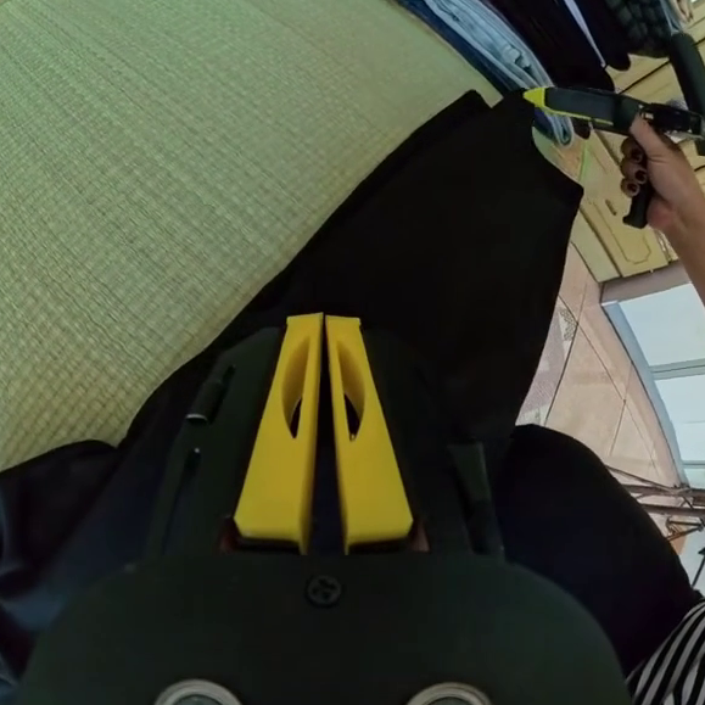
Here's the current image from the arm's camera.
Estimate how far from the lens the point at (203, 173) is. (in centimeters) Maybe 26.5 cm.
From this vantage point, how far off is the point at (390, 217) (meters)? Close to 0.331 m.
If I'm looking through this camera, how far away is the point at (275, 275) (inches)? 11.1 in, roughly.
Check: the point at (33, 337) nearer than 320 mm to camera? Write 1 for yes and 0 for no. 1
